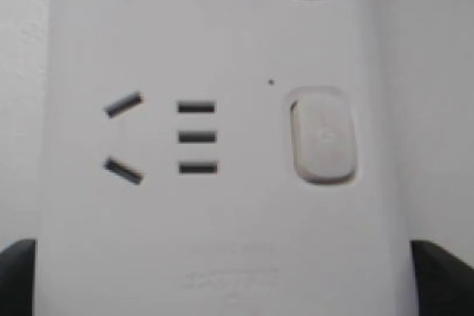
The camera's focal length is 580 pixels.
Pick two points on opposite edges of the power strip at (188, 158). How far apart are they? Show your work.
True span ≈ 6.7 cm
Edges: (44, 158), (390, 158)
Apparent span = 390 − 44 = 346 px
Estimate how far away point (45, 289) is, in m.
0.100
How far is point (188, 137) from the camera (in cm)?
11.1
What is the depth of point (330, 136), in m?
0.114
